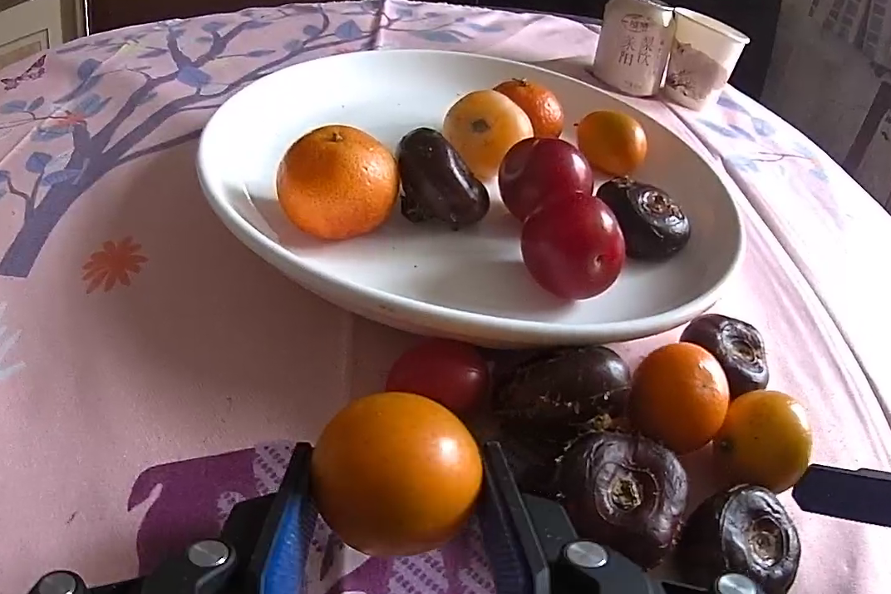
In Hebrew reading order, which of the fruit seen at [395, 466] or the paper cup seen at [704, 52] would be read first? The paper cup
To help a person at the camera spot the fruit seen at [395, 466], should I tell them it's left or right of the paper cup seen at [704, 52]? Left
With pixel rows counted downward from the top edge, which has the smaller row number, the fruit seen at [395, 466] or the paper cup seen at [704, 52]? The paper cup
